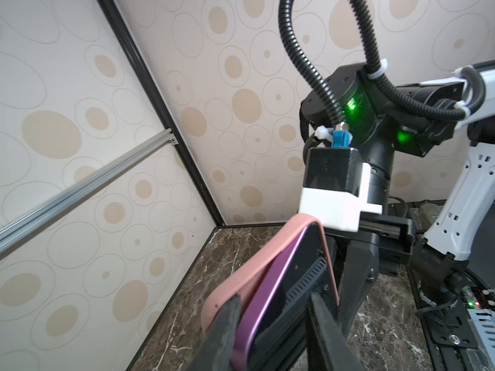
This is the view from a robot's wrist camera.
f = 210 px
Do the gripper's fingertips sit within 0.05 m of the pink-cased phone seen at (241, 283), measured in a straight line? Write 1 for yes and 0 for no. 1
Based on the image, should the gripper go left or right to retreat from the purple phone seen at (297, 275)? left
